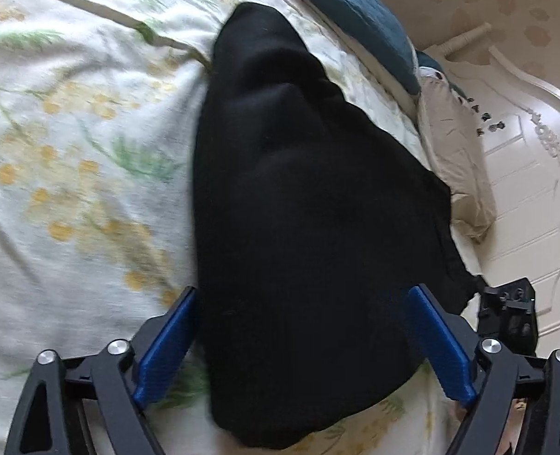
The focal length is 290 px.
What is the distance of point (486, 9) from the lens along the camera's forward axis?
0.86 m

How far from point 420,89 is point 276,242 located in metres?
0.82

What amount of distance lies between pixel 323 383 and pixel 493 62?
144.4 centimetres

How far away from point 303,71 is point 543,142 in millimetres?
1065

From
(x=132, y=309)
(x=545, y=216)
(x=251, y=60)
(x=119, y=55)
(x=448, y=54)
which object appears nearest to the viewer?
(x=132, y=309)

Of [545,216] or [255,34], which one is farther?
[545,216]

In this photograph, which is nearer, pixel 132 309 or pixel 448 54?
pixel 132 309

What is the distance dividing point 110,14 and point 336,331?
0.732 feet

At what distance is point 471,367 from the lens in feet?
0.21

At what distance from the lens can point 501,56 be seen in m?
0.81

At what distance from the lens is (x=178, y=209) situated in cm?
12.4

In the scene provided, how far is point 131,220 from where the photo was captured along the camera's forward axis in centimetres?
10.3

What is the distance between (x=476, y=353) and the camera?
0.07m

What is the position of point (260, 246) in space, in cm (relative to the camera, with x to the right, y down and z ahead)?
(-0.8, 0.8, 11.8)

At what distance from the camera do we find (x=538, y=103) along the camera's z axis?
2.234 feet

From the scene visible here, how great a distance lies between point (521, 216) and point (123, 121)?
3.429ft

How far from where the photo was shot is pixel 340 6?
1.526 ft

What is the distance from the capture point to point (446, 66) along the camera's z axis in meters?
1.06

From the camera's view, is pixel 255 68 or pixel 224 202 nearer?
pixel 224 202

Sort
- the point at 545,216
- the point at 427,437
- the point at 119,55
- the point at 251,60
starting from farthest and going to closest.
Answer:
the point at 545,216, the point at 427,437, the point at 251,60, the point at 119,55

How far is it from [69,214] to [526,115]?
1272 millimetres

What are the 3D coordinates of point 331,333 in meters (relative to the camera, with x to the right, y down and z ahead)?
(0.023, 0.050, 0.126)

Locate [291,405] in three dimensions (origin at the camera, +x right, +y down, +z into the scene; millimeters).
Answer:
(3, 75, 103)
